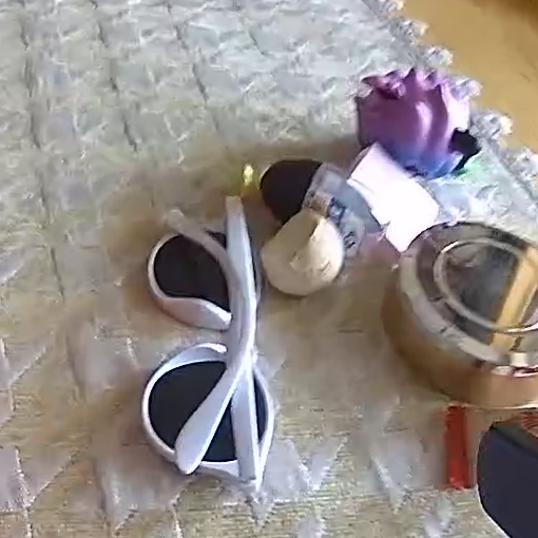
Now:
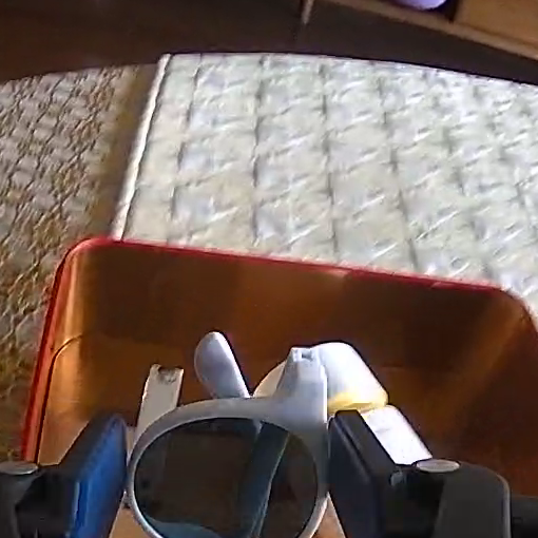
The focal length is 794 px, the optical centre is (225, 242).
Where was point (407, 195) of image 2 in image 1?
out of view
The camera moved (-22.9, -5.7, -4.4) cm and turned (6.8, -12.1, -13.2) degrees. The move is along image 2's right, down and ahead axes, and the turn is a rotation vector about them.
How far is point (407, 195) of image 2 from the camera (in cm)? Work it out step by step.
Same point in image 1: out of view, so can't triangulate
Depth by eye ≈ 45.8 cm
